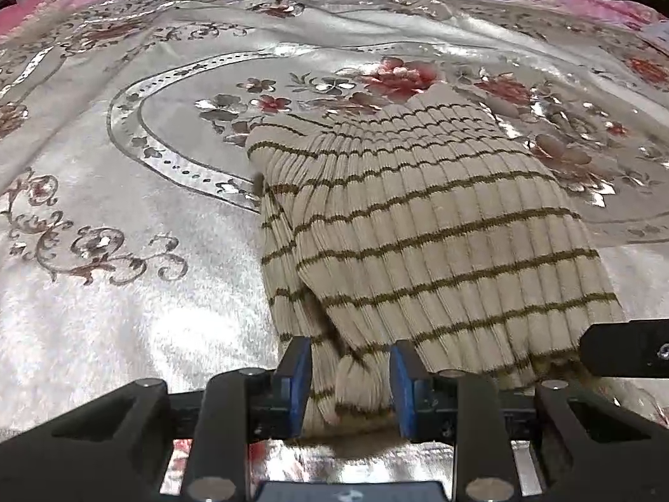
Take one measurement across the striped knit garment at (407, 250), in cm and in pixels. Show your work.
Actual span ~ 17.7 cm
Edges: (266, 286), (570, 209)
Apparent span = sqrt((570 - 266)**2 + (286 - 209)**2) = 314 px
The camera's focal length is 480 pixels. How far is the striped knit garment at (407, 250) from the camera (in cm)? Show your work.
Depth = focal length * actual span / apparent span = 480 * 17.7 / 314 = 27.1 cm
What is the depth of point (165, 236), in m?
0.288
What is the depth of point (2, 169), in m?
0.345
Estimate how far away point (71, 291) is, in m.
0.250
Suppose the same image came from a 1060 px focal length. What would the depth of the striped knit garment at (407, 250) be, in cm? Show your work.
Depth = focal length * actual span / apparent span = 1060 * 17.7 / 314 = 59.8 cm
